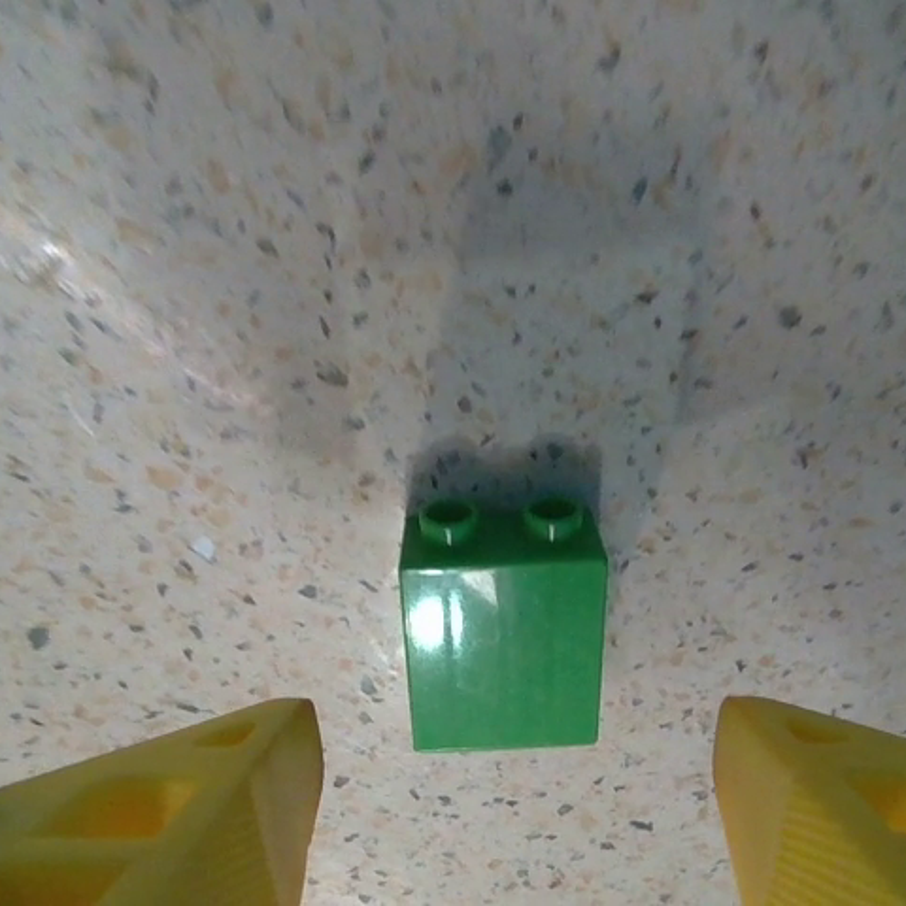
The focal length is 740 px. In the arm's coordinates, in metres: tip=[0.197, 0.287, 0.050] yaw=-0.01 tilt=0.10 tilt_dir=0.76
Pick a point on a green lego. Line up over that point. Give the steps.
Green lego: pixel (501, 589)
Where the gripper would land: (505, 626)
Error right in the picture ≈ 0.000 m
Error up in the picture ≈ 0.006 m
Picture right, in the arm's axes = (cos(yaw), sin(yaw)) = (cos(-0.01), sin(-0.01)) = (1.000, -0.010)
Picture up, in the arm's axes = (-sin(yaw), cos(yaw)) = (0.010, 1.000)
Move = error right × picture right + error up × picture up = 0.000 × (1.000, -0.010) + 0.006 × (0.010, 1.000) = (0.000, 0.006) m
Goal = tip + move = (0.197, 0.287) + (0.000, 0.006) = (0.197, 0.293) m
Distance to move = √(0.000² + 0.006²) = 0.006 m
Lined up before moving (within 0.02 m)? 0.006 < 0.02, so yes
